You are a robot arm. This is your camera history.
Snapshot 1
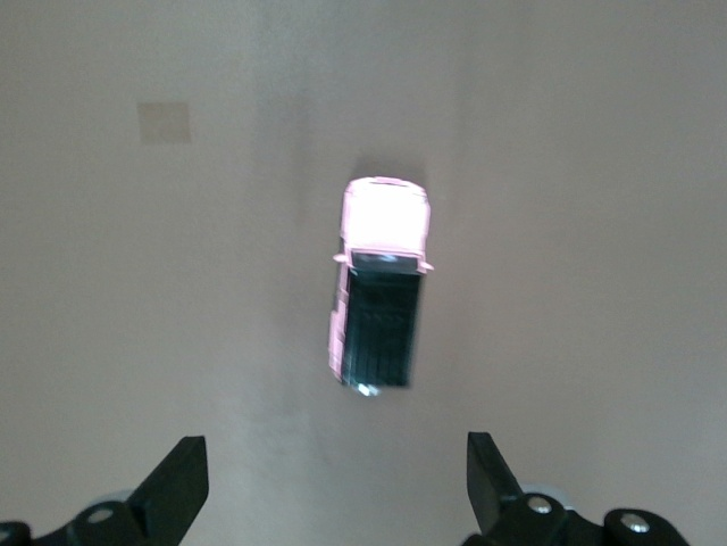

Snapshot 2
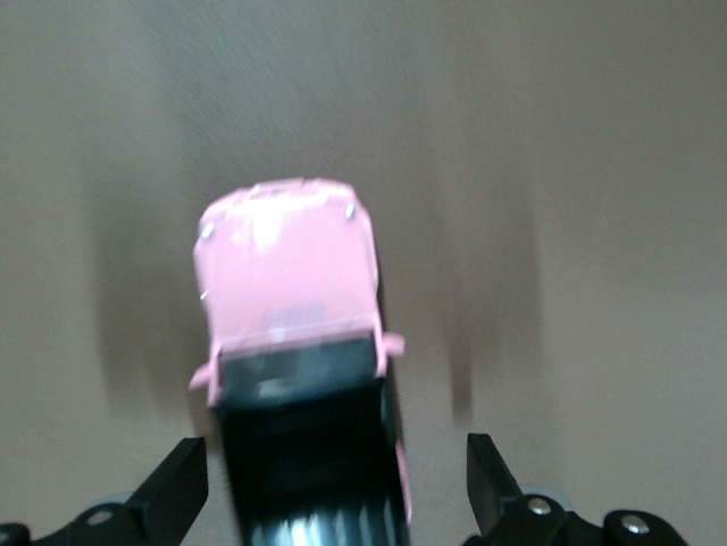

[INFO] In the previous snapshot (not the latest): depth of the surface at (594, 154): 29.2 cm
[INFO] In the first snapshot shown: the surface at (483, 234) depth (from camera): 29.7 cm
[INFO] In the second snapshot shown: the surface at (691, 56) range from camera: 15.8 cm
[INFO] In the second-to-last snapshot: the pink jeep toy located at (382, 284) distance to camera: 24.4 cm
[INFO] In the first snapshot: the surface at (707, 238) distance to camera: 31.1 cm
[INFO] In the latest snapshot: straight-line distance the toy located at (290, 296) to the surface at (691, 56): 16.6 cm
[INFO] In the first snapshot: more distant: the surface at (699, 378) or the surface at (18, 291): the surface at (699, 378)
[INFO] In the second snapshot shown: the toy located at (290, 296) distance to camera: 13.1 cm
